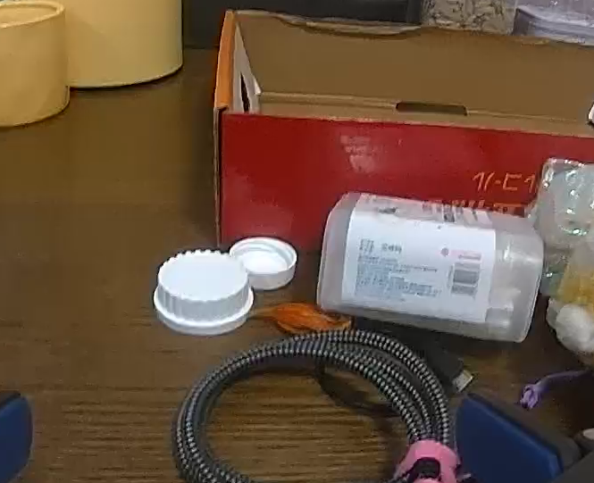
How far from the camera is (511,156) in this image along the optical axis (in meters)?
0.295

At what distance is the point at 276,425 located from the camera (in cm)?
22.5

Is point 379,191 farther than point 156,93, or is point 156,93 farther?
point 156,93

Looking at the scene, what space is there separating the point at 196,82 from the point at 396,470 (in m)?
0.420

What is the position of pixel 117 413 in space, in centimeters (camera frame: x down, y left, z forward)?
(6.1, 6.2, 22.3)

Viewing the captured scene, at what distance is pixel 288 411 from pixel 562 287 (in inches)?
4.32

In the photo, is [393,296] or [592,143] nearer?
[393,296]

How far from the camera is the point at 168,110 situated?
1.585 feet

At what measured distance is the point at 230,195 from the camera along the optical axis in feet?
0.978

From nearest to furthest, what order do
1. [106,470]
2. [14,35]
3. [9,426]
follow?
1. [9,426]
2. [106,470]
3. [14,35]

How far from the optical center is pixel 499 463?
0.389ft

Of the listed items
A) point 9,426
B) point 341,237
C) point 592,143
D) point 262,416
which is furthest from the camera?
point 592,143

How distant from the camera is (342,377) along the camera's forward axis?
24.6 cm

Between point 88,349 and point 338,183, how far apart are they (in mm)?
130

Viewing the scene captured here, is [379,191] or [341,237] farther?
[379,191]

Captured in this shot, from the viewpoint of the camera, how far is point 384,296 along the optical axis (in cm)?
24.5

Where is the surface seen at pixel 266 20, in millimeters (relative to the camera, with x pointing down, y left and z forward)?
(-163, 21, 475)

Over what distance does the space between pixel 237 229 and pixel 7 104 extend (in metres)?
0.233

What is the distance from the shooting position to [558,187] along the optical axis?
27.9cm

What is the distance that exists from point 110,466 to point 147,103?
0.349 metres

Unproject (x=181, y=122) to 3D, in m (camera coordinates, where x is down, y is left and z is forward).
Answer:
(-0.085, 0.082, 0.466)

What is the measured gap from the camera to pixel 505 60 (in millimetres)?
504

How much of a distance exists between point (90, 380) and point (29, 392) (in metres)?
0.023
